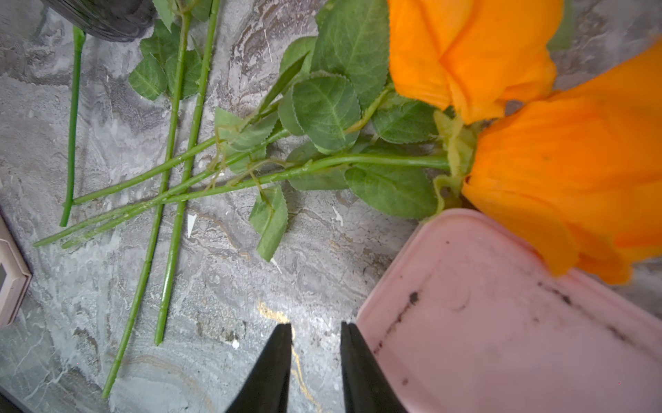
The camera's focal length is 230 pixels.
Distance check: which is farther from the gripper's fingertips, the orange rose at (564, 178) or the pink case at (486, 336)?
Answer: The orange rose.
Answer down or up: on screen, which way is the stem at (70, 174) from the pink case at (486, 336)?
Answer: Up.
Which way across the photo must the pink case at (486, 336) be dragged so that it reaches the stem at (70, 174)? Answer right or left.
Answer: Left.
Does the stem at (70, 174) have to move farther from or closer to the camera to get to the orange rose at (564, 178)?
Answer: Closer.
